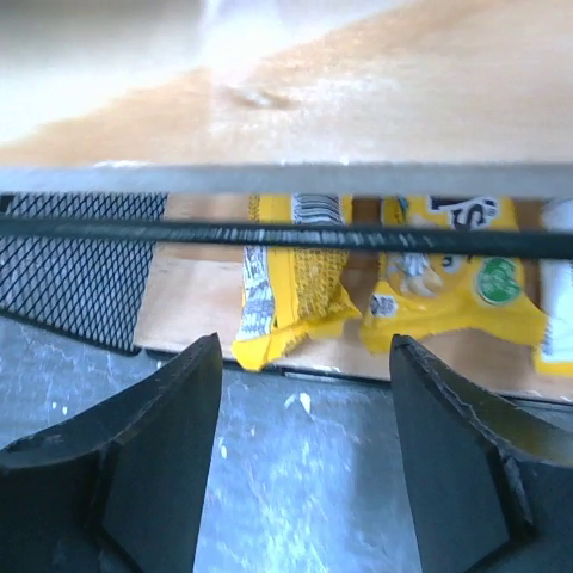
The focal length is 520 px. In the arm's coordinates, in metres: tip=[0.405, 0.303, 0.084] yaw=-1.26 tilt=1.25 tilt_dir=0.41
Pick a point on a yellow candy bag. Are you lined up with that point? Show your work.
Yellow candy bag: at (441, 293)
Where the gripper would land if it went straight down: (304, 346)
Offset right in the picture ≈ 0.039 m
Offset up in the picture ≈ 0.023 m
Picture right, in the arm's axes = (cos(yaw), sin(yaw)) = (cos(-1.26), sin(-1.26)) = (0.306, -0.952)
Picture up, in the arm's axes = (-sin(yaw), cos(yaw)) = (0.952, 0.306)
Move = offset right × picture right + offset up × picture up = 0.039 × (0.306, -0.952) + 0.023 × (0.952, 0.306) = (0.034, -0.030) m
Target = tip + move = (0.405, 0.303) + (0.034, -0.030) = (0.439, 0.273) m
Distance to move = √(0.034² + (-0.030)²) = 0.045 m
Lined up (within 0.02 m)? 0.045 ≥ 0.02, so no
